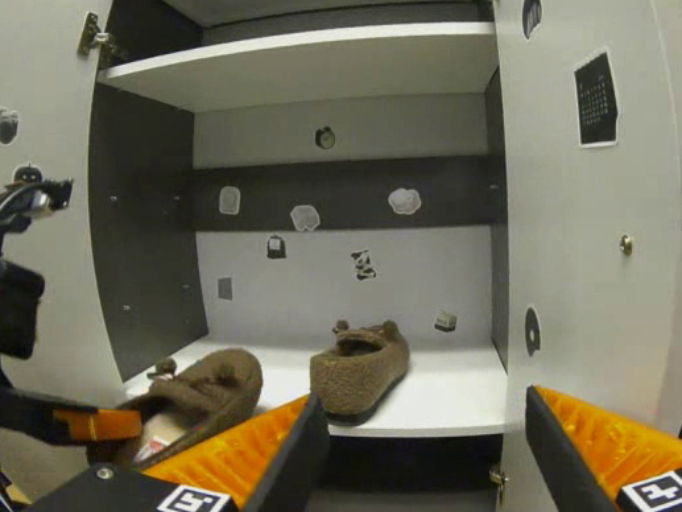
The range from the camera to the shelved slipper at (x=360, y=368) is 44 cm.
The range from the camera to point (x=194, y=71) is 46 cm.
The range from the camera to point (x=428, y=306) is 68 cm.
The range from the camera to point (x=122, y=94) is 50 cm.
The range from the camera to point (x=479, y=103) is 60 cm.
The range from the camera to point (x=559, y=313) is 22 cm.
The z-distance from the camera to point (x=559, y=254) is 22 cm.
